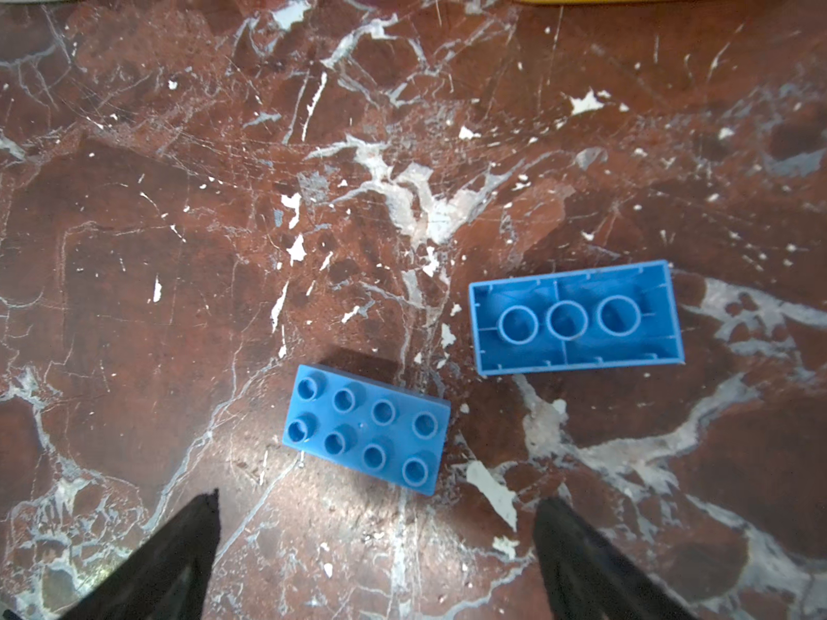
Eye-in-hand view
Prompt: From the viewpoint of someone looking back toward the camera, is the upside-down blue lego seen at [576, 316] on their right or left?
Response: Left.

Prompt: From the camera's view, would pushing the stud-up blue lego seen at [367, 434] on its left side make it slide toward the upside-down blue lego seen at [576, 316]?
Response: Yes.

